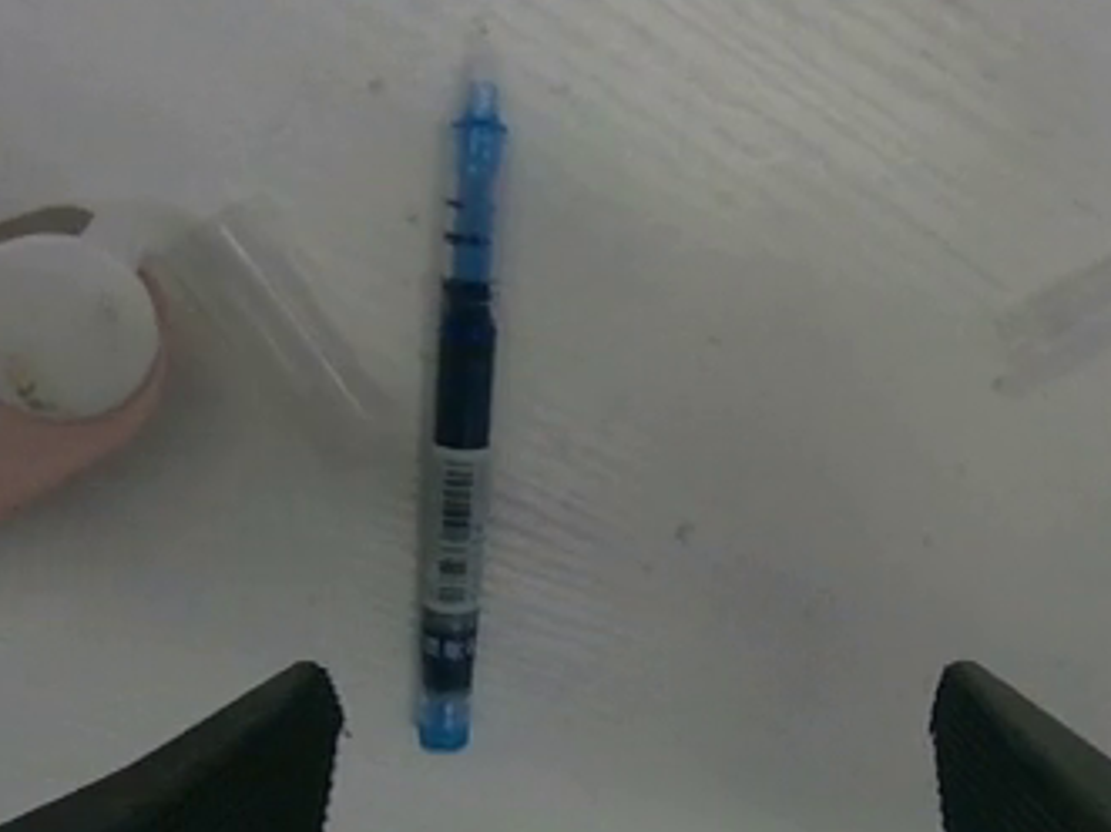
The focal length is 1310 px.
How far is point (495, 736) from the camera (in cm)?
24.7
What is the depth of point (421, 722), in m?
0.238
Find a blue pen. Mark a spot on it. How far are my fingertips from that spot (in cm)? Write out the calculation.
Where the fingertips would meet: at (616, 766), depth ≈ 14.8 cm
Blue pen: at (454, 498), depth ≈ 22.1 cm
Forward = object depth - fingertip depth = 22.1 - 14.8 = 7.3 cm
Right of the fingertips ≈ -3.1 cm
Down from the fingertips ≈ -3.3 cm
Distance = sqrt(forward^2 + right^2 + down^2) = sqrt(7.3^2 + (-3.1)^2 + (-3.3)^2) = 8.6 cm
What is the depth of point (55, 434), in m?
0.185
